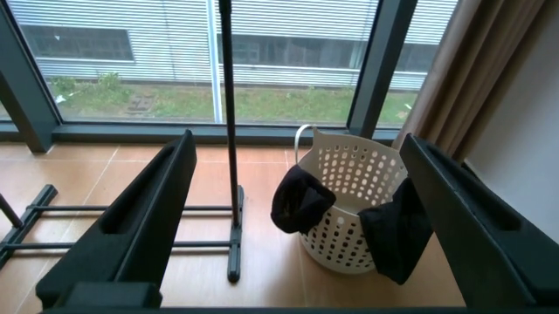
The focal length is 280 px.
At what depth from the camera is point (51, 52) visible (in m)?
1.208

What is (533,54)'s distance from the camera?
1006mm

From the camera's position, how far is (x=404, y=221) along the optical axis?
729mm

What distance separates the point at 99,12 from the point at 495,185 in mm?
1755

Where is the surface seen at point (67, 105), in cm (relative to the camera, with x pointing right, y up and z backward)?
(-98.7, 24.0, -131.8)

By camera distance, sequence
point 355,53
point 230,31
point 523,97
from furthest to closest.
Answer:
1. point 355,53
2. point 523,97
3. point 230,31

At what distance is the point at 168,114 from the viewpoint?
4.555 ft

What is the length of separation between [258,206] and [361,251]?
56.7 centimetres

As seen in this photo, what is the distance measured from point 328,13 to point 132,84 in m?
0.943

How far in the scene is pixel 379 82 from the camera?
4.087ft

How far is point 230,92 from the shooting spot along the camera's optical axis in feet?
2.461

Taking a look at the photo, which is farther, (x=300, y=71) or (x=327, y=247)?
(x=300, y=71)

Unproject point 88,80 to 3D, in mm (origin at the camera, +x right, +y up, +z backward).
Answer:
(-859, 346, -1275)

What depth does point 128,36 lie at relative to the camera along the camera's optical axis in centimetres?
120.6

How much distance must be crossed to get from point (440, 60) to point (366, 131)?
41.6cm

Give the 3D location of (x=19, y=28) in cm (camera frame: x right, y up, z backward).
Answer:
(-103.6, 51.6, -112.8)

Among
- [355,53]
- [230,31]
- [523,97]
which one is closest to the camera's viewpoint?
[230,31]

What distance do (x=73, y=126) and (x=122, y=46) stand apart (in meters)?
0.481

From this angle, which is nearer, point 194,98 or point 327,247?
point 327,247

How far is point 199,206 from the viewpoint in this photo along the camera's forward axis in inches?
45.99

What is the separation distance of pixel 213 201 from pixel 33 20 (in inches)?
41.00

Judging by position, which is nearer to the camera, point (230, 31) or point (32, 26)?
point (230, 31)

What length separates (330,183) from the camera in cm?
113.0
